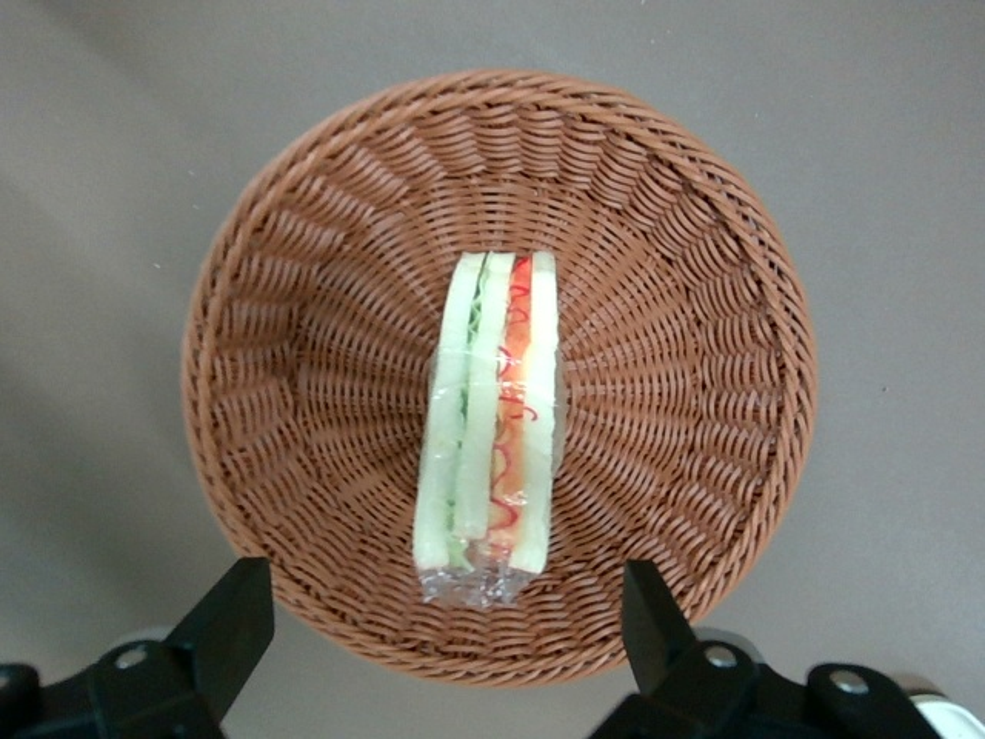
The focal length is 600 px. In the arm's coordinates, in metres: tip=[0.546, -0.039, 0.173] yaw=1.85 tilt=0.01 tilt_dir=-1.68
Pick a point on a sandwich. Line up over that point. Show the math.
Sandwich: pixel (490, 431)
Where the gripper would land: (463, 499)
Offset right in the picture: about 0.010 m
Offset up in the picture: about 0.019 m
Picture right, in the arm's axes = (cos(yaw), sin(yaw)) = (cos(1.85), sin(1.85)) = (-0.276, 0.961)
Picture up, in the arm's axes = (-sin(yaw), cos(yaw)) = (-0.961, -0.276)
Move = offset right * picture right + offset up * picture up = 0.010 * (-0.276, 0.961) + 0.019 * (-0.961, -0.276) = (-0.021, 0.004) m
New position = tip + move = (0.546, -0.039) + (-0.021, 0.004) = (0.525, -0.035) m
Length of the move = sqrt((-0.021)^2 + 0.004^2) = 0.021 m
Lined up before the move (within 0.02 m)? 0.021 >= 0.02, so no
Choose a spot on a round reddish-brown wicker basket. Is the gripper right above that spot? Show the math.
Round reddish-brown wicker basket: pixel (293, 308)
Where the gripper would land: (463, 499)
Offset right in the picture: about -0.093 m
Offset up in the picture: about 0.064 m
Picture right, in the arm's axes = (cos(yaw), sin(yaw)) = (cos(1.85), sin(1.85)) = (-0.276, 0.961)
Picture up, in the arm's axes = (-sin(yaw), cos(yaw)) = (-0.961, -0.276)
Move = offset right * picture right + offset up * picture up = -0.093 * (-0.276, 0.961) + 0.064 * (-0.961, -0.276) = (-0.036, -0.107) m
New position = tip + move = (0.546, -0.039) + (-0.036, -0.107) = (0.510, -0.146) m
Length of the move = sqrt((-0.036)^2 + (-0.107)^2) = 0.113 m
Lined up (within 0.02 m)? 0.113 >= 0.02, so no
